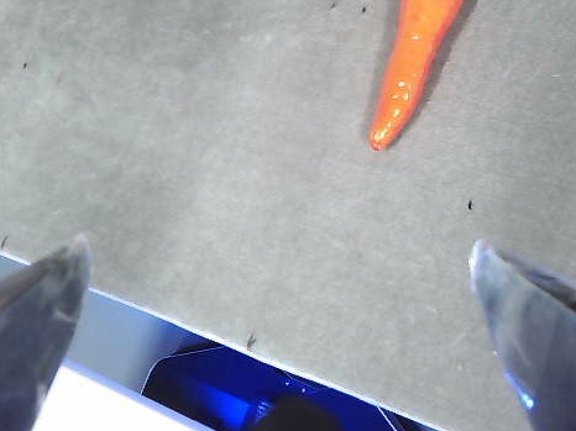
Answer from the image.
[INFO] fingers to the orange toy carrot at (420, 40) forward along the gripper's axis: 25cm.
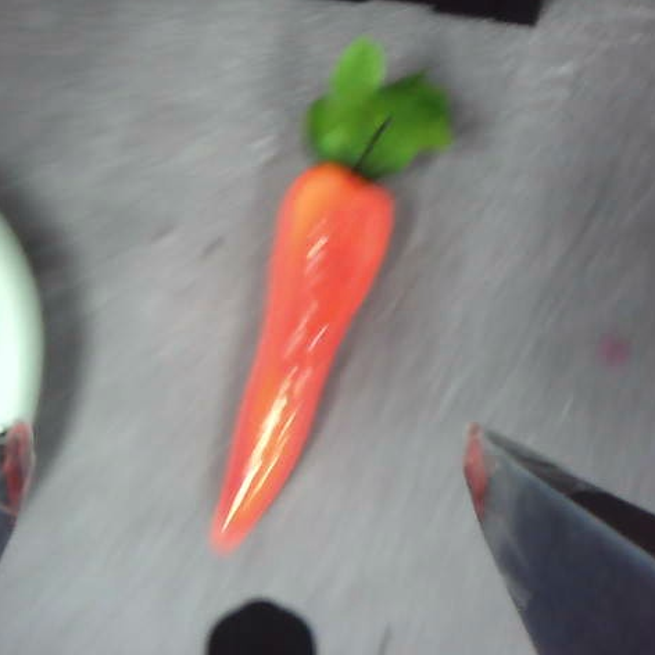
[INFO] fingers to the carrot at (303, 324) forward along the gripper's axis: 9cm.
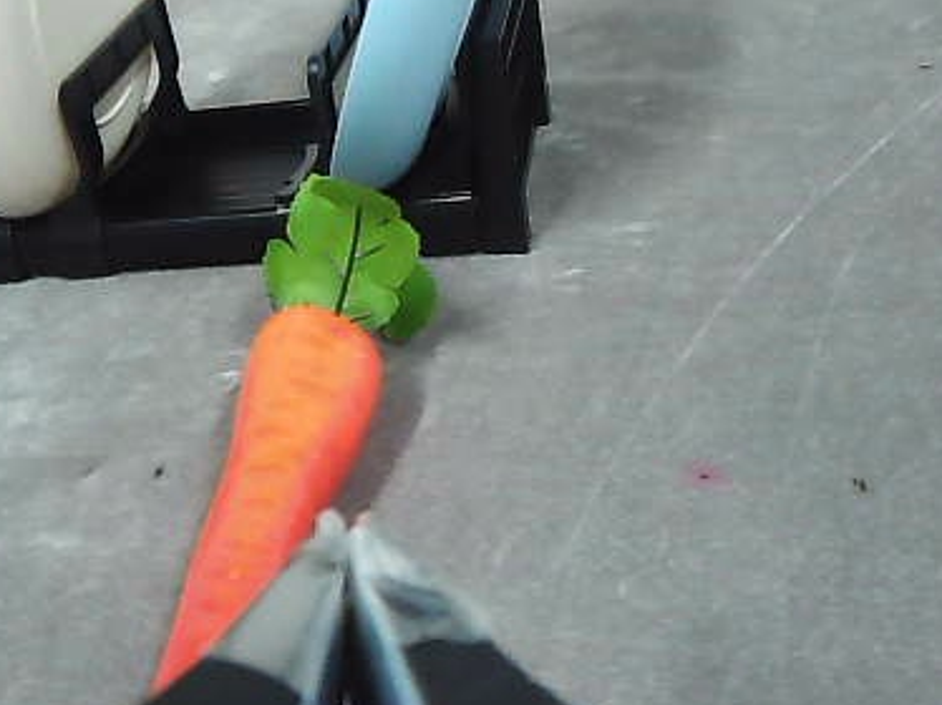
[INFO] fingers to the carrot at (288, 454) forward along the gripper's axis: 15cm.
